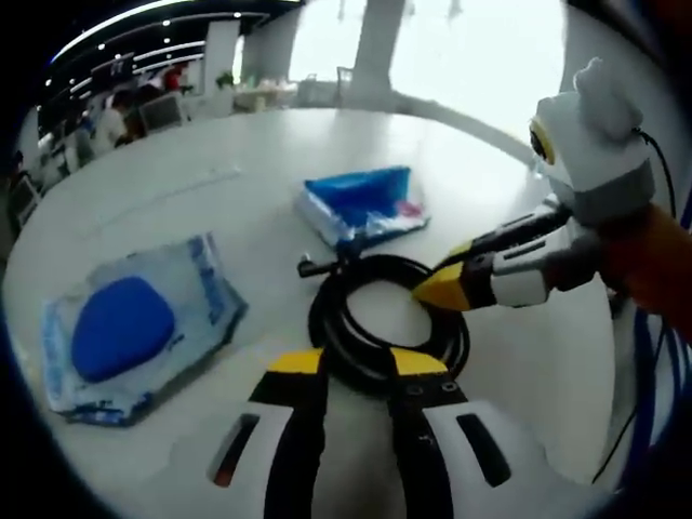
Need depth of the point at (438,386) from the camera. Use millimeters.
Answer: Approximately 76mm.
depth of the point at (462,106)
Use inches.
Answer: Approximately 63.6in.
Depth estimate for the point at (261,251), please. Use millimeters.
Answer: Approximately 181mm.
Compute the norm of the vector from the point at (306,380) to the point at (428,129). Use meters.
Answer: Approximately 1.174m.
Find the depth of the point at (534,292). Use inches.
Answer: Approximately 3.6in.
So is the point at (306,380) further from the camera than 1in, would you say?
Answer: Yes.
